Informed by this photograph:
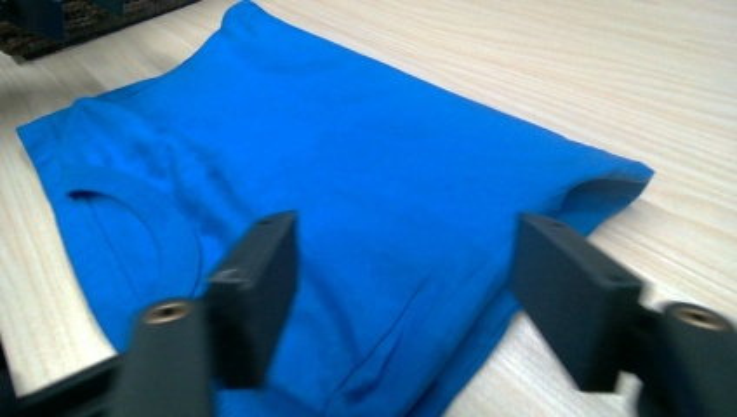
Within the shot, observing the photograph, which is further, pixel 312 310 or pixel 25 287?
pixel 25 287

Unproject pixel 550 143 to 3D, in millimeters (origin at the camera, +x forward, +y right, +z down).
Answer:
(201, 97, -35)

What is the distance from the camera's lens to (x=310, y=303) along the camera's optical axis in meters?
0.156

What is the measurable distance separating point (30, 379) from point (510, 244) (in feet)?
0.652

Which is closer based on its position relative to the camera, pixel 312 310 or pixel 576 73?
pixel 312 310

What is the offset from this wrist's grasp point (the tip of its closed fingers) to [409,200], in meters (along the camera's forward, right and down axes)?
(0.077, 0.012, -0.010)

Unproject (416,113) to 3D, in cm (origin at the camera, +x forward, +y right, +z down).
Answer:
(23.7, 3.0, -5.9)

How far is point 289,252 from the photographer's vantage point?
0.297 feet

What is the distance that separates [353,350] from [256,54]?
10.01 inches

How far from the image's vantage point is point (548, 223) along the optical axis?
0.088 meters

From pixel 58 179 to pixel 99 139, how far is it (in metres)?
0.039

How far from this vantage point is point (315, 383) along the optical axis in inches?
5.31

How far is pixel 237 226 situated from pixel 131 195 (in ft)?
0.240

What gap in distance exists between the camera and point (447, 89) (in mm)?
257

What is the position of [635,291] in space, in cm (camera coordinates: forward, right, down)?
(6.2, 4.4, 1.4)

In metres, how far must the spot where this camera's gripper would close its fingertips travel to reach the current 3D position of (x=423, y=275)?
0.055

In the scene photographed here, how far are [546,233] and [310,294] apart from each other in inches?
4.10

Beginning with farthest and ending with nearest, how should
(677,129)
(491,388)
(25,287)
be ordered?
1. (677,129)
2. (25,287)
3. (491,388)

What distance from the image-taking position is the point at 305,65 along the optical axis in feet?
0.949

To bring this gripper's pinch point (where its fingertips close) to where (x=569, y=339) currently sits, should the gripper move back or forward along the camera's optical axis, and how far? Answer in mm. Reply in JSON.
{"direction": "back", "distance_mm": 39}

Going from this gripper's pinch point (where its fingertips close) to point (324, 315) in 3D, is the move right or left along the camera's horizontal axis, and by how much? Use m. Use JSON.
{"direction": "left", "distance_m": 0.027}

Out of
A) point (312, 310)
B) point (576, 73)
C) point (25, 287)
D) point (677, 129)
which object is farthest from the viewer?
point (576, 73)

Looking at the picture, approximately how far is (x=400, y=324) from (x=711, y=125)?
0.214m

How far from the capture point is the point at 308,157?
219mm

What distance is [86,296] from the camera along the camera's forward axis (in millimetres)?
166

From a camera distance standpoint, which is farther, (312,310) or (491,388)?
(312,310)

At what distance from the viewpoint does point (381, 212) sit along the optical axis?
7.33 inches
